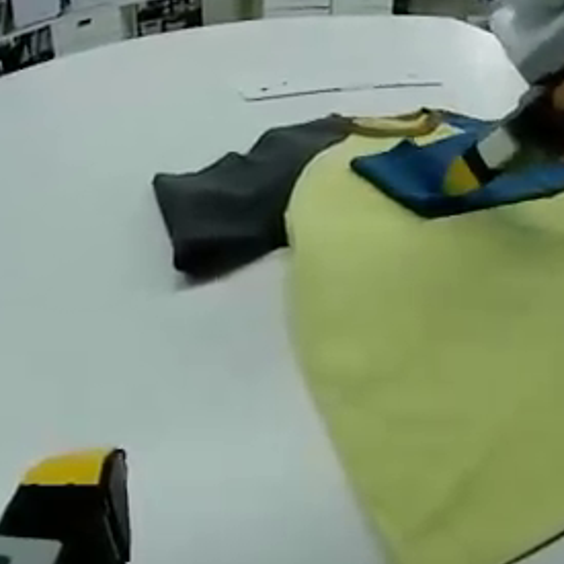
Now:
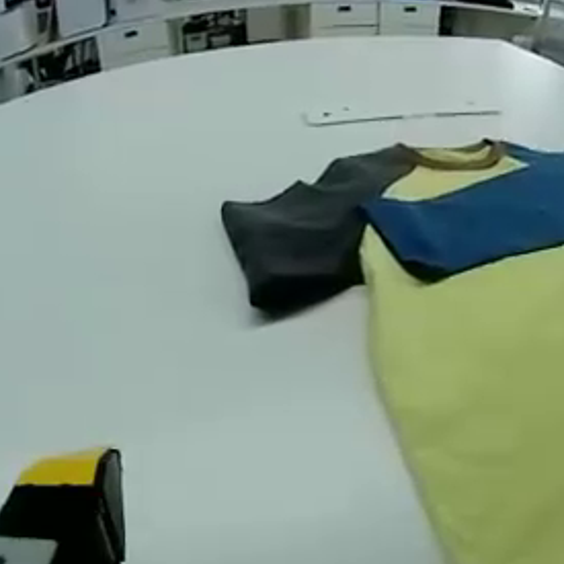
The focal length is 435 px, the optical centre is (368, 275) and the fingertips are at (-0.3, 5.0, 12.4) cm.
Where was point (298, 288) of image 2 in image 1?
[221, 250]
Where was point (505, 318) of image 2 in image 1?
[430, 277]
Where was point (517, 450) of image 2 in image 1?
[443, 411]
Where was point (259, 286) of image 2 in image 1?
[183, 249]
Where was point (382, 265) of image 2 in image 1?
[305, 227]
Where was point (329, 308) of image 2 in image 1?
[252, 270]
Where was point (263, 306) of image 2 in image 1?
[187, 269]
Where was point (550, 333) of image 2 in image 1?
[478, 292]
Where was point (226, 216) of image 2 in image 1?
[157, 187]
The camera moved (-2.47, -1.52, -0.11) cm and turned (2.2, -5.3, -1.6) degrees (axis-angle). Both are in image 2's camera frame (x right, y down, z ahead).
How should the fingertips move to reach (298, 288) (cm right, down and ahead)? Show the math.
Same point in image 1: (221, 250)
Lens distortion: too large to triangulate
Depth: about 28.7 cm
Right of the camera = (x - centre x) * depth / focal length = (298 - 368) * 28.7 / 435 = -4.6 cm
Down from the camera = (y - centre y) * depth / focal length = (288 - 275) * 28.7 / 435 = 0.9 cm
Offset = (right, down, depth) - fingertips = (-4.6, 0.9, 28.7) - (-0.3, 5.0, 12.4) = (-4.3, -4.1, 16.3) cm
Between the fingers? no
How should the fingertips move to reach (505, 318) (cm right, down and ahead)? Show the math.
Same point in image 1: (430, 277)
Lens distortion: too large to triangulate
Depth: about 28.3 cm
Right of the camera: about 9.3 cm
Down from the camera: about 2.9 cm
Offset = (right, down, depth) - fingertips = (9.3, 2.9, 28.3) - (-0.3, 5.0, 12.4) = (9.6, -2.1, 15.9) cm
Between the fingers? no
